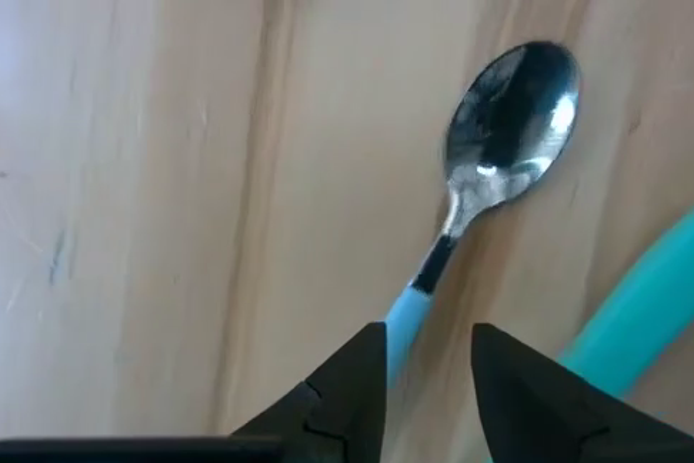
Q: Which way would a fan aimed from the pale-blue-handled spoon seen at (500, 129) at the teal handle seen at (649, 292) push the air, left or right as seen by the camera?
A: right
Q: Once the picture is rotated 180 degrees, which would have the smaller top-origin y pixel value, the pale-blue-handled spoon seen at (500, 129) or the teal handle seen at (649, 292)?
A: the teal handle
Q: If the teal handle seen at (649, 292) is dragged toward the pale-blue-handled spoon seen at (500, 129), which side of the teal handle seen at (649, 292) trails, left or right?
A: right
